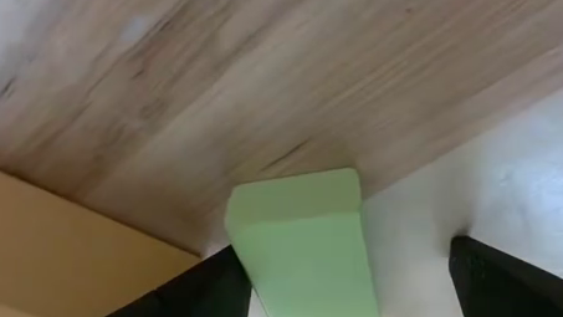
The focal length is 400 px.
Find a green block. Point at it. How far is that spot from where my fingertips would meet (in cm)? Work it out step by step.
Where the fingertips would meet: pixel (352, 257), depth: about 11.0 cm
Green block: pixel (292, 219), depth: about 8.0 cm
Ahead = object depth - fingertip depth = 8.0 - 11.0 = -3.0 cm
Right of the fingertips: about -1.4 cm
Down from the fingertips: about -1.3 cm
Total distance = sqrt(ahead^2 + right^2 + down^2) = sqrt((-3.0)^2 + (-1.4)^2 + (-1.3)^2) = 3.6 cm
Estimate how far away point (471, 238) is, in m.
0.100
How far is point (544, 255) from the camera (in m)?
0.102
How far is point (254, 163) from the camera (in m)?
0.084
